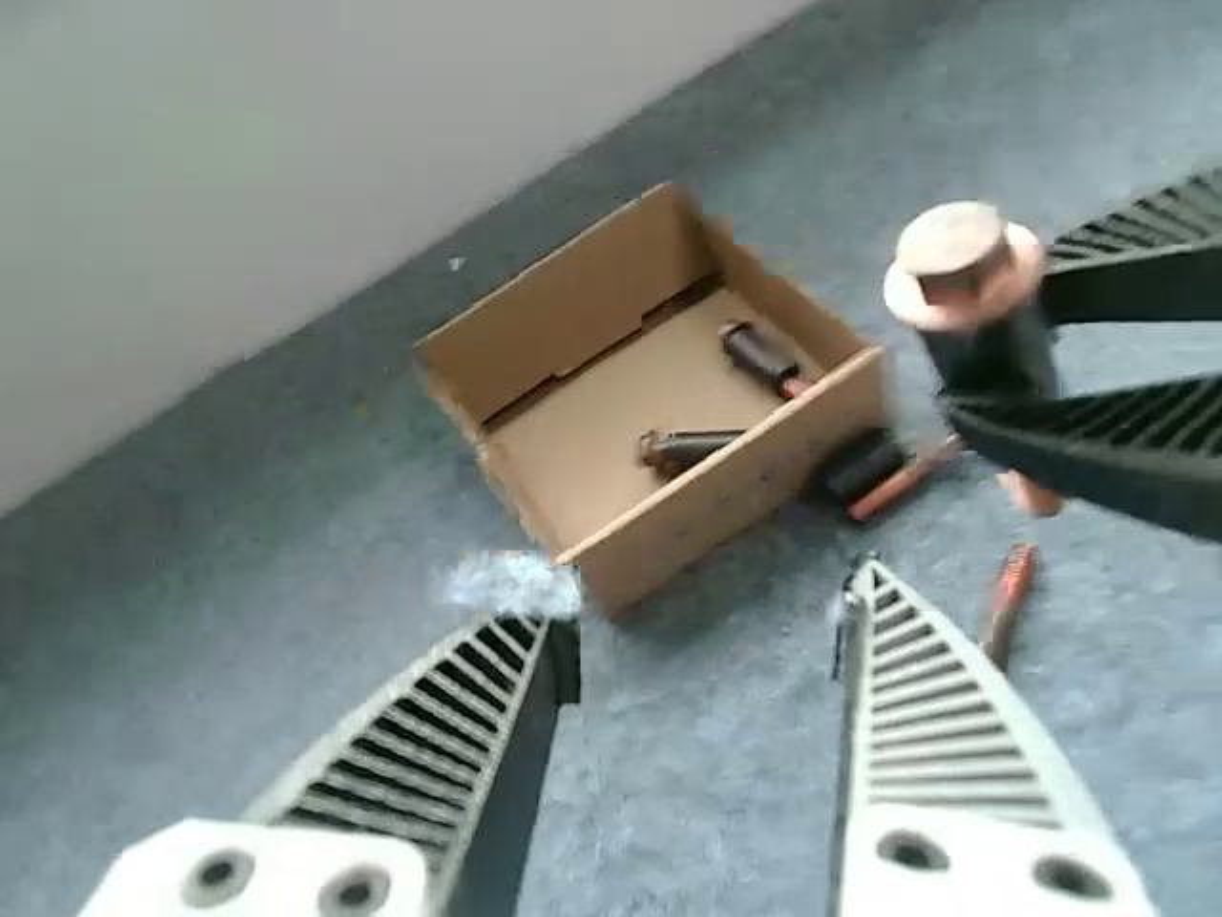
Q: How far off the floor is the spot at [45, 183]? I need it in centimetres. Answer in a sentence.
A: It's 13.3 centimetres up.
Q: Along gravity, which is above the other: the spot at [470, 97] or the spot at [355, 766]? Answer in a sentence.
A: The spot at [355, 766] is higher.
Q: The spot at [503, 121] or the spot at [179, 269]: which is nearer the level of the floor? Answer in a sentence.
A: It's the spot at [503, 121].
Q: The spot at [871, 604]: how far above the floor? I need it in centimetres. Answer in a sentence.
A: Its height is 19.3 centimetres.
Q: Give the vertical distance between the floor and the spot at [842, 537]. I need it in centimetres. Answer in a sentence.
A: Its height is 0.0 centimetres.
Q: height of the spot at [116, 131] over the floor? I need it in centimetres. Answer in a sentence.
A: It's 13.7 centimetres up.
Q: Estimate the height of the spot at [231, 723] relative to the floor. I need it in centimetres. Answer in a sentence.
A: It's 0.0 centimetres up.
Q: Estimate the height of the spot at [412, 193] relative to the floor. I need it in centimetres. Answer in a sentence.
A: Its height is 2.8 centimetres.
